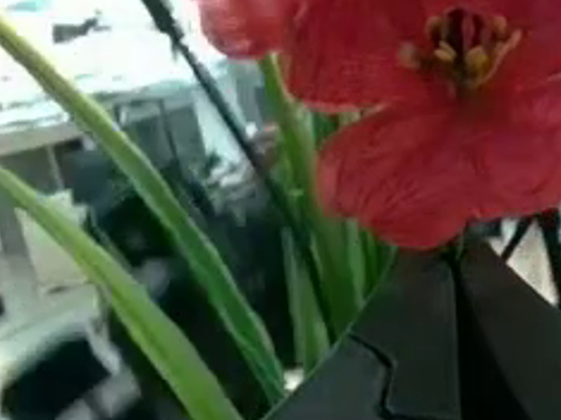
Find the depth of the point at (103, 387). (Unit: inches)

~12.6 inches

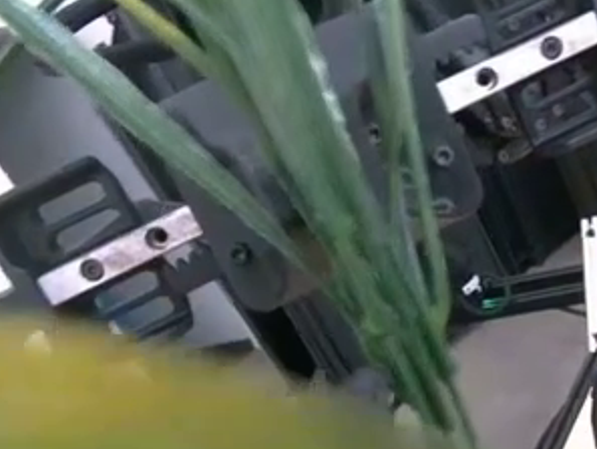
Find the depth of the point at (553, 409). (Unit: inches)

~23.1 inches

